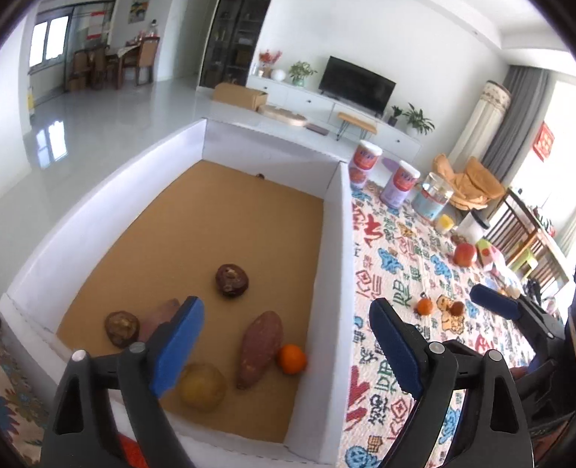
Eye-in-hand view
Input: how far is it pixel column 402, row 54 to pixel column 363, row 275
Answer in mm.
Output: That's roughly 2979mm.
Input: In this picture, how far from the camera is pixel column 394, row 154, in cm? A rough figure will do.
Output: 255cm from the camera.
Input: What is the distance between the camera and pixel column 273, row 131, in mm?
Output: 2162mm from the camera.
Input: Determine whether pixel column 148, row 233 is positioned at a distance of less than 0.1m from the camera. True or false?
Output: False.
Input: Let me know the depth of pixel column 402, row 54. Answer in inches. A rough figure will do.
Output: 74in.
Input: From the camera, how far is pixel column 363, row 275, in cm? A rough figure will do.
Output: It's roughly 37cm from the lens.
